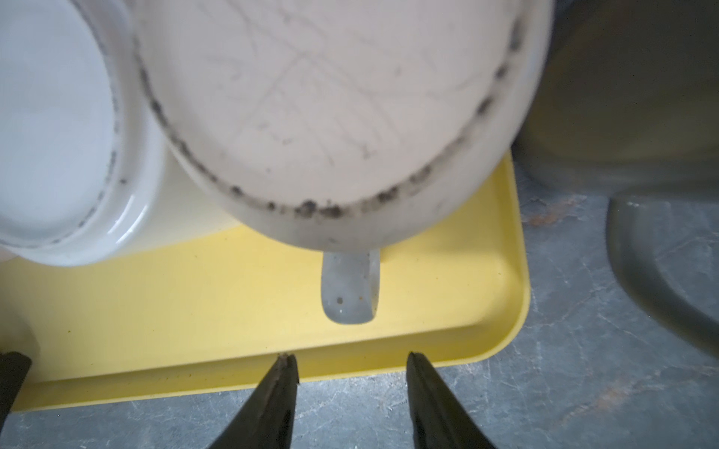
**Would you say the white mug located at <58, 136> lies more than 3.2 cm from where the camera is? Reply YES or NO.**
YES.

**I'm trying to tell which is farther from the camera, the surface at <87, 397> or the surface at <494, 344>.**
surface at <87, 397>

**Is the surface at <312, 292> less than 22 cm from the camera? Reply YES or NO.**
YES.

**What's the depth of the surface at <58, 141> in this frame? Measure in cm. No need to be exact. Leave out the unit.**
7

